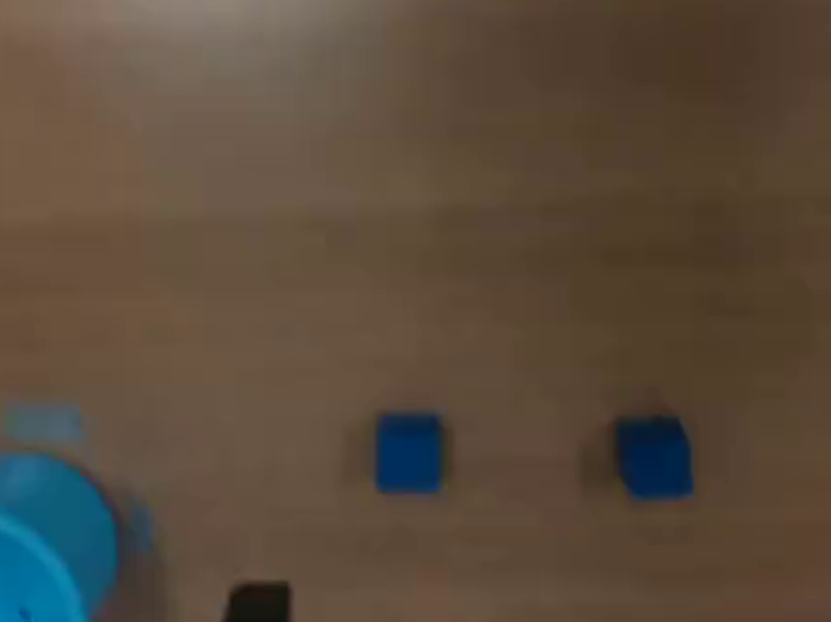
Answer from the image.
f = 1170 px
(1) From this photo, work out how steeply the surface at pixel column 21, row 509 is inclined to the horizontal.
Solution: approximately 82 degrees
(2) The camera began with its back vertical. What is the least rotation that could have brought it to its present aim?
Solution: approximately 74 degrees
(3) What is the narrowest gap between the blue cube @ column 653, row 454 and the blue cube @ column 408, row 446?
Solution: approximately 7.0 centimeters
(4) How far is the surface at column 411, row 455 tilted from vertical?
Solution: approximately 82 degrees
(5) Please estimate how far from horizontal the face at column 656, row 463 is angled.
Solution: approximately 9 degrees
